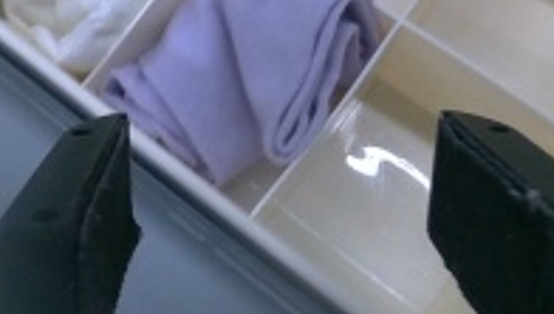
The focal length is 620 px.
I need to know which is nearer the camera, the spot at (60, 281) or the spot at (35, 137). Going with the spot at (60, 281).
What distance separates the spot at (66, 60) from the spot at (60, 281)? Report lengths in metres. Around 0.100 m.
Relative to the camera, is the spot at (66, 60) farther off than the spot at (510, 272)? Yes
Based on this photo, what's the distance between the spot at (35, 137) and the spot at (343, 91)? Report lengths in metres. That's roughly 0.112 m.
